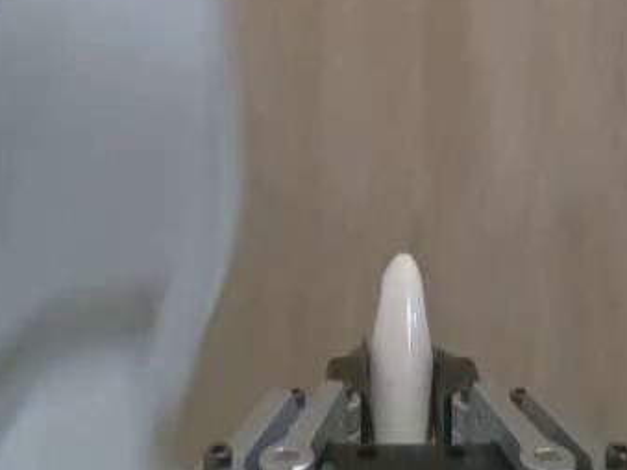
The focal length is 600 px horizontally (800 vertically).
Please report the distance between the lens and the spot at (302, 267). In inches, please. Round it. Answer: The spot at (302, 267) appears at a camera distance of 23in.
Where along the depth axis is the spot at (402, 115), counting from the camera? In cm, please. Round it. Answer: The distance from the camera to the spot at (402, 115) is 52cm.
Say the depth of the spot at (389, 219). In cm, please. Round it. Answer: Measured from the camera, the spot at (389, 219) is 53cm away.
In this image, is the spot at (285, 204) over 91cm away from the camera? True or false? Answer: false
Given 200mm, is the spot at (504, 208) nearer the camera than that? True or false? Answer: false
